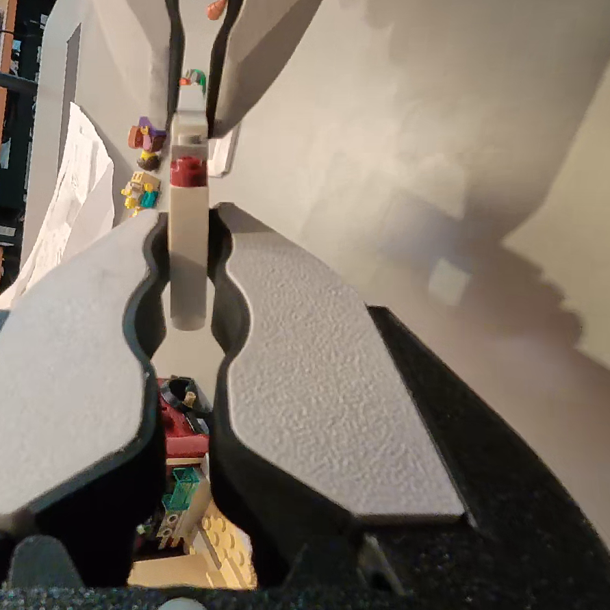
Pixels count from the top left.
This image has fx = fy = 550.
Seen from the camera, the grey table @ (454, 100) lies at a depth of 0.19 m.
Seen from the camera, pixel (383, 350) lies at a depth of 0.09 m.
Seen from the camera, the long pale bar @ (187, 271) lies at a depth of 0.11 m.
